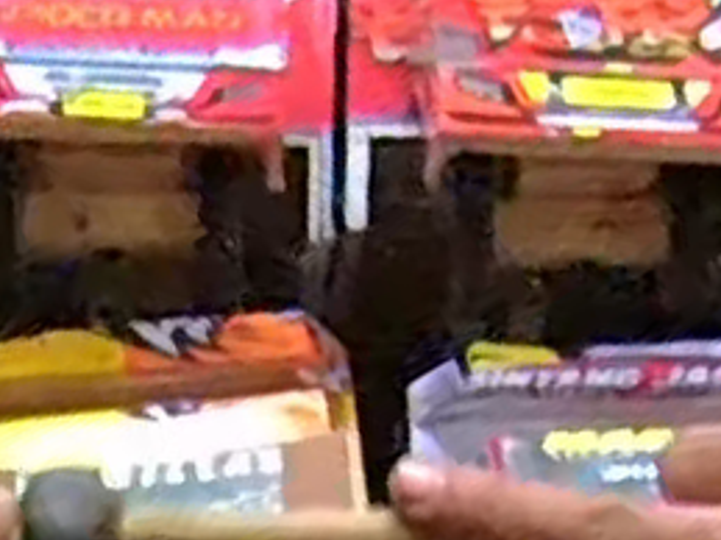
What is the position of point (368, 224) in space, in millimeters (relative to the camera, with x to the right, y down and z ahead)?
(3, -15, 584)

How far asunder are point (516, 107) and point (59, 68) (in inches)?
4.91

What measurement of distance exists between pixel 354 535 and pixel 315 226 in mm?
188

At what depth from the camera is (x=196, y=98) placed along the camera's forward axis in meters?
0.49

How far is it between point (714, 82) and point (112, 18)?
0.17 m

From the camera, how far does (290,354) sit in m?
0.53

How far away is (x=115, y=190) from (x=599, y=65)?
0.14 meters

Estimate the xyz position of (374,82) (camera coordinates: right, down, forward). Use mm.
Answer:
(5, -62, 602)

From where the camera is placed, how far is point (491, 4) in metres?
0.52

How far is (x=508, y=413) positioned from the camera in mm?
533

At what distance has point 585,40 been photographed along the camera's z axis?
0.52 m

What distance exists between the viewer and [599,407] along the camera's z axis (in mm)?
529

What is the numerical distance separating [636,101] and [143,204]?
142 mm

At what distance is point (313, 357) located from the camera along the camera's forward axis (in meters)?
0.53

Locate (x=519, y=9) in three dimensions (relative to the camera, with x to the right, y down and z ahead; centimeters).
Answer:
(4.5, -7.3, 51.8)

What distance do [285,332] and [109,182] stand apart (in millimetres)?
66

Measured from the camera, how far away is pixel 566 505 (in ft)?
1.32

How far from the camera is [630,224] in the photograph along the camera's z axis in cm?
53.6
